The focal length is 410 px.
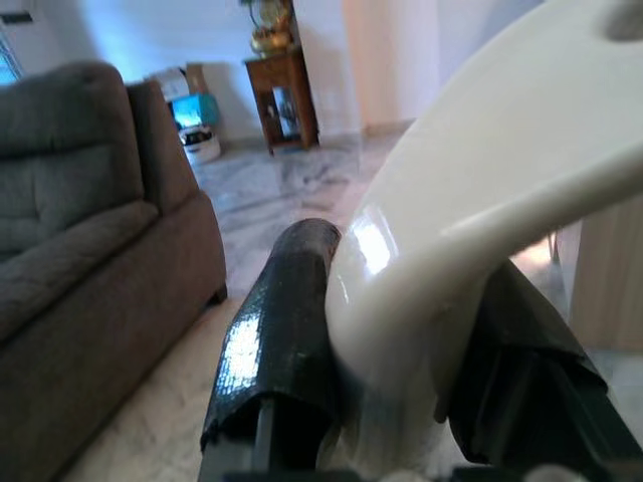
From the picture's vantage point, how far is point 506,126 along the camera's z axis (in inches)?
2.46

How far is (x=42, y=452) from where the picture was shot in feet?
3.03

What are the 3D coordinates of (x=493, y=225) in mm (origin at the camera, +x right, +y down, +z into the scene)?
(25, -1, 59)

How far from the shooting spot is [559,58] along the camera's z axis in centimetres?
6.1

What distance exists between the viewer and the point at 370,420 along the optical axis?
2.65 inches

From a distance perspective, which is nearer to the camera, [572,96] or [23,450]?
[572,96]

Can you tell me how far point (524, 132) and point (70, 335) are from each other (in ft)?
3.69

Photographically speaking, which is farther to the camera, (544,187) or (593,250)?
(593,250)

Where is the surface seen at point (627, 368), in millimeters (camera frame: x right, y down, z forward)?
(743, 328, 997)

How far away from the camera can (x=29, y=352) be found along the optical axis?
2.885 feet

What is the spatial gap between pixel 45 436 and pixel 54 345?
20.4cm

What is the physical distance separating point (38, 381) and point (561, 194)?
3.676 ft

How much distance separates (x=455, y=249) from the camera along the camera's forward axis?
0.06 metres

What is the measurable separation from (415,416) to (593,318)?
3.823 feet

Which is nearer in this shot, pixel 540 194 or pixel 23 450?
pixel 540 194

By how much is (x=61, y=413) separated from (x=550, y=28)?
118.8 centimetres

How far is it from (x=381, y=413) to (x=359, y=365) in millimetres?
12

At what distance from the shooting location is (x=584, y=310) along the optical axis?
1012 millimetres

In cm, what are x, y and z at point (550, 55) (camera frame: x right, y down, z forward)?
(3.5, -2.7, 6.2)

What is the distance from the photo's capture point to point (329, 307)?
6.2 cm

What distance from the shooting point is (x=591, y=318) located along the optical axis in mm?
1016
